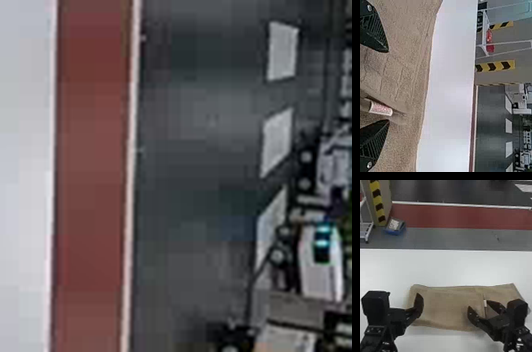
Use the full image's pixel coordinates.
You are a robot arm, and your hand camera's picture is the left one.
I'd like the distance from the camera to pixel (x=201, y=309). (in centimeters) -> 495.6
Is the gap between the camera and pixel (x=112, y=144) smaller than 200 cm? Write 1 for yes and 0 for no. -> 0
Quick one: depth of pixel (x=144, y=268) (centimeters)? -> 366.6
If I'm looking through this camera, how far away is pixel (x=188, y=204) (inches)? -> 171.8
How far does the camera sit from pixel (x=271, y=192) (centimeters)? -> 734.2
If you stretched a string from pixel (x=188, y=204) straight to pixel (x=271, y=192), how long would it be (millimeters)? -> 3108
